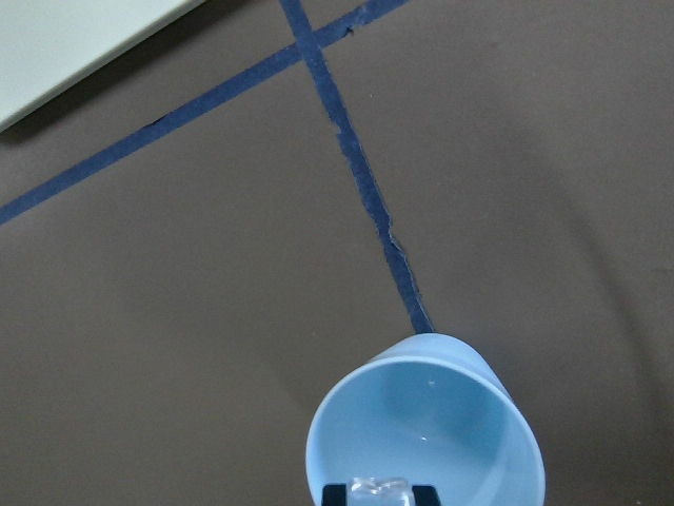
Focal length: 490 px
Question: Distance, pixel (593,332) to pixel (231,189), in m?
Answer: 0.190 m

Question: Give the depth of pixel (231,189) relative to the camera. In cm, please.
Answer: 25.9 cm

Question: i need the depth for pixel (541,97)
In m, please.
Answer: 0.218 m

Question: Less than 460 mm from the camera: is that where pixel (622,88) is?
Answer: Yes

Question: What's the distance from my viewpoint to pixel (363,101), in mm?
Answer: 239 mm

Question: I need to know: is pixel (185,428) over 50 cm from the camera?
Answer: No

